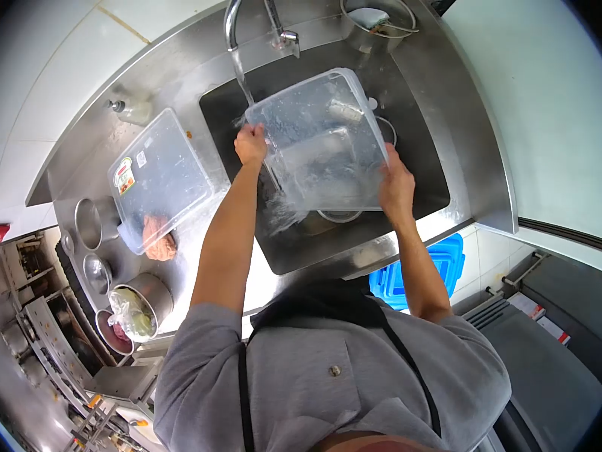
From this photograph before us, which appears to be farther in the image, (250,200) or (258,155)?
(258,155)

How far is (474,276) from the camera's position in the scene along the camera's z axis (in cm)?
153.7

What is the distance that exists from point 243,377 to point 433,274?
371 mm

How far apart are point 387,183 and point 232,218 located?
272 millimetres

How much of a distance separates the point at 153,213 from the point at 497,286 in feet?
7.75

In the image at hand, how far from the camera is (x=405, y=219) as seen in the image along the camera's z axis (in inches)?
15.02

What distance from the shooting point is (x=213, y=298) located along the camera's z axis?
27.7 centimetres

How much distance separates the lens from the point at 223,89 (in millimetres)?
522

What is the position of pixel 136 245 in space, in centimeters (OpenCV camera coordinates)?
(-44.6, 5.1, 50.8)

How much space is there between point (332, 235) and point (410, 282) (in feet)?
1.35

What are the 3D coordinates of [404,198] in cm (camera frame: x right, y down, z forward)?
(18.1, -4.9, 37.5)

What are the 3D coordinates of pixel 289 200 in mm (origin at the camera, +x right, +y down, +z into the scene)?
(-30, -66, 608)

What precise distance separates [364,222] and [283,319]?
0.63 m

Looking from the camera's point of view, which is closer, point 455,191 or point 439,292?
point 439,292

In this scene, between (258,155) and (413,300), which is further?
(258,155)

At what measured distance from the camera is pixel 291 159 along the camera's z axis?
1.938 ft

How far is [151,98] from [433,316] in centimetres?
83.0

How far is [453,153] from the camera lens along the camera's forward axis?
1.626ft

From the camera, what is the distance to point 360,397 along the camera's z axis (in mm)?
162

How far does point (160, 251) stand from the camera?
0.52 meters

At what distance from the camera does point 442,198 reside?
684mm
